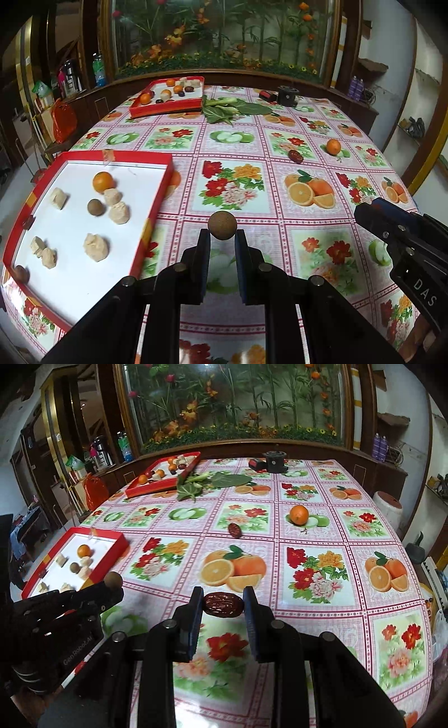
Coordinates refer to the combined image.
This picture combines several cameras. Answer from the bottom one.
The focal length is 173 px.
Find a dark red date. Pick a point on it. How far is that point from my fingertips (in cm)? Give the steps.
Where the fingertips would meet: at (223, 596), depth ≈ 12.9 cm
Dark red date: at (222, 605), depth ≈ 10.7 cm
Forward = object depth - fingertip depth = 10.7 - 12.9 = -2.2 cm
Right of the fingertips ≈ -0.1 cm
Down from the fingertips ≈ -0.1 cm
Total distance = √(forward² + right² + down²) = √((-2.2)² + (-0.1)² + (-0.1)²) = 2.2 cm
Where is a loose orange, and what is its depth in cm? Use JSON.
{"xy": [298, 515], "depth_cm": 26.5}
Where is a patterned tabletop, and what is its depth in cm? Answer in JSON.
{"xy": [307, 537], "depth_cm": 25.7}
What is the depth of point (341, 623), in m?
0.148
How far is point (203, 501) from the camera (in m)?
0.379
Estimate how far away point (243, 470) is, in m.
0.511
